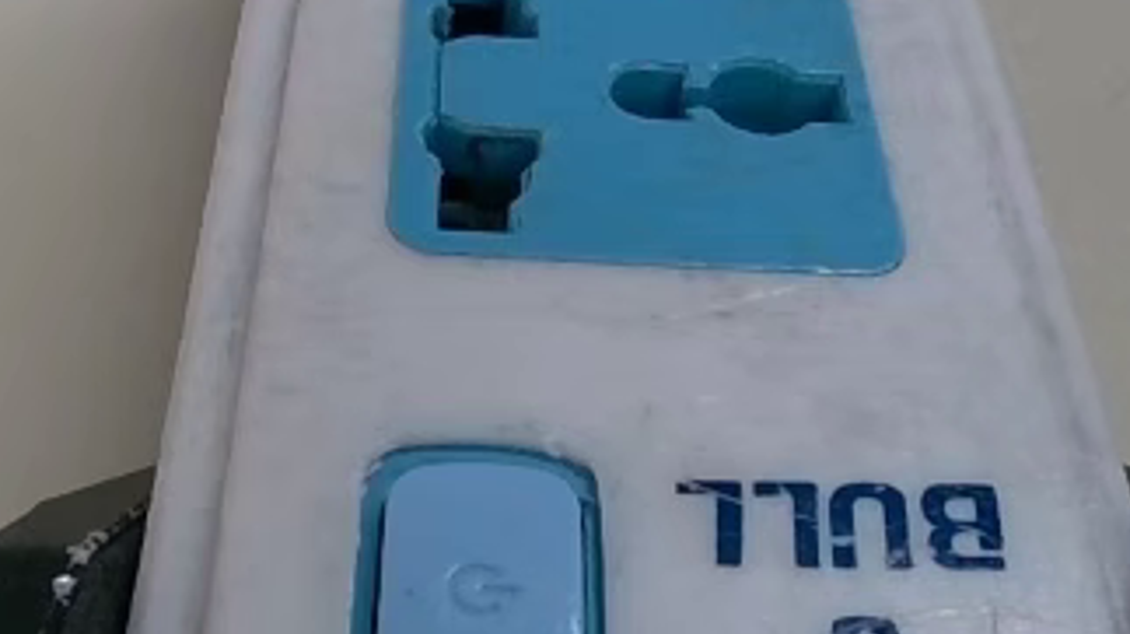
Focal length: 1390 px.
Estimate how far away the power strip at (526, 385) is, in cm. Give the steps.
Actual span ≈ 5.9 cm
Edge pixels: (157, 494), (1043, 234)
Span in the image = √((1043 − 157)² + (494 − 234)²) = 923 px
Distance from the camera = focal length × actual span / span in the image = 1390 × 5.9 / 923 = 8.9 cm
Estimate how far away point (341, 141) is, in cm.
9.4
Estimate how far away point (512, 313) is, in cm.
8.4
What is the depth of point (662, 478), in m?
0.077
